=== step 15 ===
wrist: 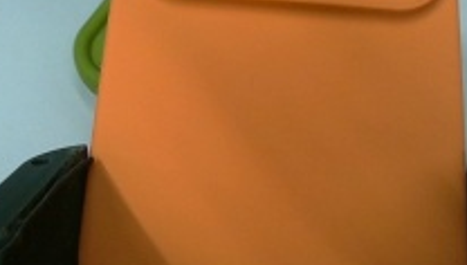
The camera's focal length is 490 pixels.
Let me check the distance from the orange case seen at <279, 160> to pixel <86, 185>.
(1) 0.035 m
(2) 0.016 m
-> 1
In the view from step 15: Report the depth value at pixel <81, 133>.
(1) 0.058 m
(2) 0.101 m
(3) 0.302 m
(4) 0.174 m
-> 4
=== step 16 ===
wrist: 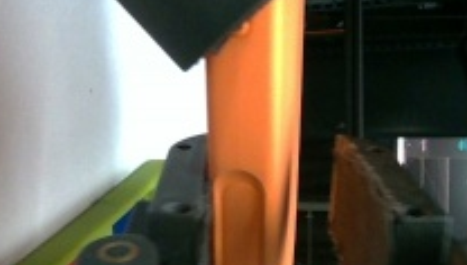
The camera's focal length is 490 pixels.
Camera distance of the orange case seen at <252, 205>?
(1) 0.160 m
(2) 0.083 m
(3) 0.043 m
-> 2
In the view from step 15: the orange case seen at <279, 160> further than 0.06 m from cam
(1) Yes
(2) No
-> 1
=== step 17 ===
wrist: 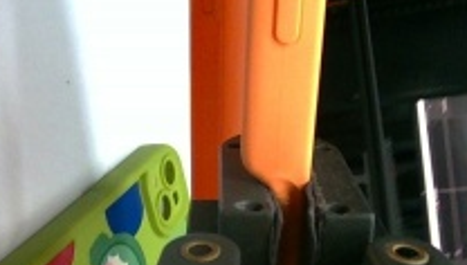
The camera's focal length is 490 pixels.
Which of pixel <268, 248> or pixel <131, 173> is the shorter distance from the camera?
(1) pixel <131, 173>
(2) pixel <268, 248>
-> 2
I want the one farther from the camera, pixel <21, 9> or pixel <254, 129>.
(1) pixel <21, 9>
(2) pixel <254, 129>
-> 1
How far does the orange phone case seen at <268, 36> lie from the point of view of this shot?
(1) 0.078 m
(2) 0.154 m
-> 1
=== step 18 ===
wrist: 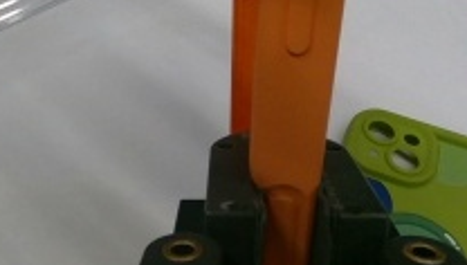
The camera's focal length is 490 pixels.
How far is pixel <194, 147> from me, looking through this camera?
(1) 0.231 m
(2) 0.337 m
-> 1
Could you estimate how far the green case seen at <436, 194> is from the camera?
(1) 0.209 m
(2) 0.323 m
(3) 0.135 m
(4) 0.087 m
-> 1
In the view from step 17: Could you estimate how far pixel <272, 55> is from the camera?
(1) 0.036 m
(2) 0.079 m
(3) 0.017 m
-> 2
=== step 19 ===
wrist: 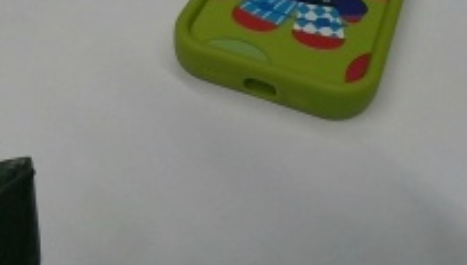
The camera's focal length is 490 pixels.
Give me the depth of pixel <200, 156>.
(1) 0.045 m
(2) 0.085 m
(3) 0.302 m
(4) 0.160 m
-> 4
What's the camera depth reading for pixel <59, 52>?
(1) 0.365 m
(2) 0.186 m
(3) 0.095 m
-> 2
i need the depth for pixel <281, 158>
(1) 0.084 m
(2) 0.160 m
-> 2
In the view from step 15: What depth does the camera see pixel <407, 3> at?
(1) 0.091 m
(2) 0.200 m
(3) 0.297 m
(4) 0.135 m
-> 1
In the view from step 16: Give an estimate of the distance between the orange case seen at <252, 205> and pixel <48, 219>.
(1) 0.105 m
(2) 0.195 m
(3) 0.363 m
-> 1
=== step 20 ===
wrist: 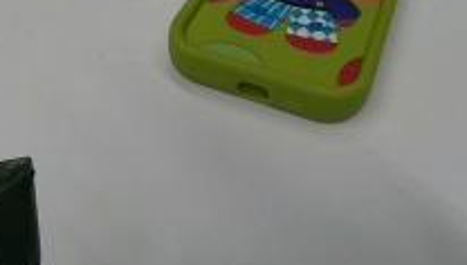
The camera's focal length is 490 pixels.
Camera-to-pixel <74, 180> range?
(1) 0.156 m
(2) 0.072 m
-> 1
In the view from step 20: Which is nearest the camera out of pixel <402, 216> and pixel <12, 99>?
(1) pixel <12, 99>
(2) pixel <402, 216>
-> 2
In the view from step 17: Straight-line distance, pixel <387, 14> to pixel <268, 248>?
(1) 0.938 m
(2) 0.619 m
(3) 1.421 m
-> 3
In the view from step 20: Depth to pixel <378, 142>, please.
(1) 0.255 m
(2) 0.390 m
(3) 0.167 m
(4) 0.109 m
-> 3
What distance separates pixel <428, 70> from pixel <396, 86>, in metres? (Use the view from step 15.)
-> 0.007 m
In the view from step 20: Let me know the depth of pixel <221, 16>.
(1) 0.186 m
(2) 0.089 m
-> 1
